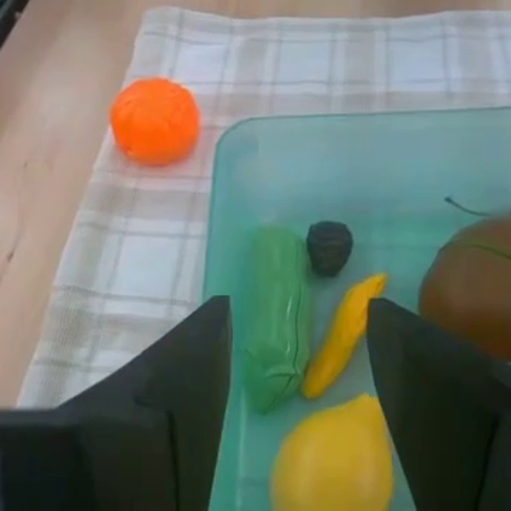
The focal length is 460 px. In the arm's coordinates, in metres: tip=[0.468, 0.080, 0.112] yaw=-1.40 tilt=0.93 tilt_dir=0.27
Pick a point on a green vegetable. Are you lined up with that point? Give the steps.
Green vegetable: pixel (276, 348)
Spot straight below the gripper: (307, 413)
Gap right in the picture ≈ -0.012 m
Gap up in the picture ≈ 0.025 m
Picture right, in the arm's axes = (cos(yaw), sin(yaw)) = (cos(-1.40), sin(-1.40)) = (0.170, -0.985)
Picture up, in the arm's axes = (-sin(yaw), cos(yaw)) = (0.985, 0.170)
Move = gap right · picture right + gap up · picture up = -0.012 · (0.170, -0.985) + 0.025 · (0.985, 0.170) = (0.023, 0.016) m
New position = tip + move = (0.468, 0.080) + (0.023, 0.016) = (0.491, 0.096) m
Distance to move = √(0.023² + 0.016²) = 0.028 m
Lined up (within 0.02 m)? 0.028 ≥ 0.02, so no
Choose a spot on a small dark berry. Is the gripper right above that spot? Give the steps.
Small dark berry: pixel (330, 240)
Spot straight below the gripper: (307, 413)
Gap right in the picture ≈ 0.015 m
Gap up in the picture ≈ 0.081 m
Picture right, in the arm's axes = (cos(yaw), sin(yaw)) = (cos(-1.40), sin(-1.40)) = (0.170, -0.985)
Picture up, in the arm's axes = (-sin(yaw), cos(yaw)) = (0.985, 0.170)
Move = gap right · picture right + gap up · picture up = 0.015 · (0.170, -0.985) + 0.081 · (0.985, 0.170) = (0.082, -0.001) m
New position = tip + move = (0.468, 0.080) + (0.082, -0.001) = (0.550, 0.079) m
Distance to move = √(0.082² + (-0.001)²) = 0.082 m
Lined up (within 0.02 m)? 0.082 ≥ 0.02, so no
